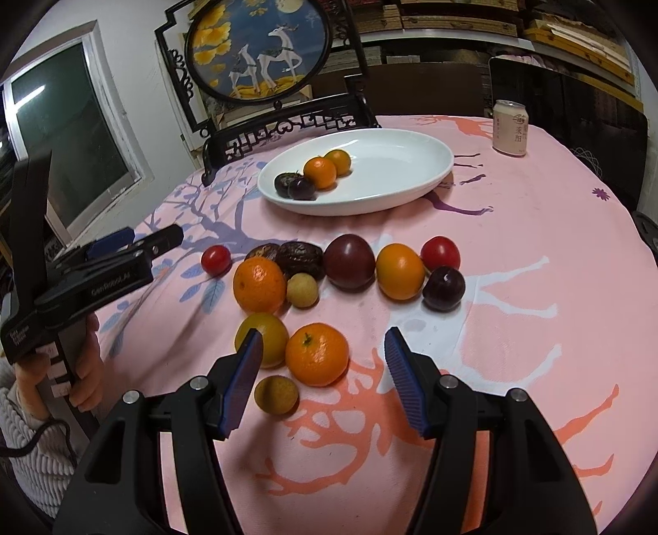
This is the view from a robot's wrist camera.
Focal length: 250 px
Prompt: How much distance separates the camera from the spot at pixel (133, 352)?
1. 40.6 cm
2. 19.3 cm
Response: 2.

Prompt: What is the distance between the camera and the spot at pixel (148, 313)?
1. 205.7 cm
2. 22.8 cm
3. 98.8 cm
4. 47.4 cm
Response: 2.

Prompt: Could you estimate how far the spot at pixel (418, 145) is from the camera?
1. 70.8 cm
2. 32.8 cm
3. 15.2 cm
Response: 2.

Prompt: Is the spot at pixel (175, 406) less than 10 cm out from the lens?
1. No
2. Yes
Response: 2.

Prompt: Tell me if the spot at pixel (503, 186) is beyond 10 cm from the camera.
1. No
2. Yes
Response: 2.

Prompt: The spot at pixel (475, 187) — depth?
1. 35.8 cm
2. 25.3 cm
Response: 2.

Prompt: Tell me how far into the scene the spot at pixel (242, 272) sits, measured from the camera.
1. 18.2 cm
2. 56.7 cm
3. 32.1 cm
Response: 1.

